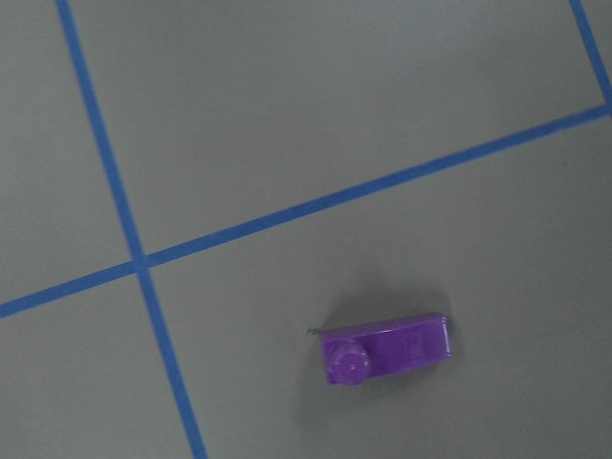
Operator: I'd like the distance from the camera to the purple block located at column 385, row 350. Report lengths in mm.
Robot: 304 mm.
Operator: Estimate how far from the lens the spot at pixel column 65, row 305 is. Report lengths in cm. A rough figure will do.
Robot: 33 cm.
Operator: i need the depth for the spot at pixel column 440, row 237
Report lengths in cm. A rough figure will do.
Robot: 35 cm.
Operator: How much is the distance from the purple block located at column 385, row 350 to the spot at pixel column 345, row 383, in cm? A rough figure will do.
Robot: 4 cm.
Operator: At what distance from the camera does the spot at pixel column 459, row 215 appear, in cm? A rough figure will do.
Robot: 35 cm.
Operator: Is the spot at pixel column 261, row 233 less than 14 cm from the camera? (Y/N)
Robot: N.
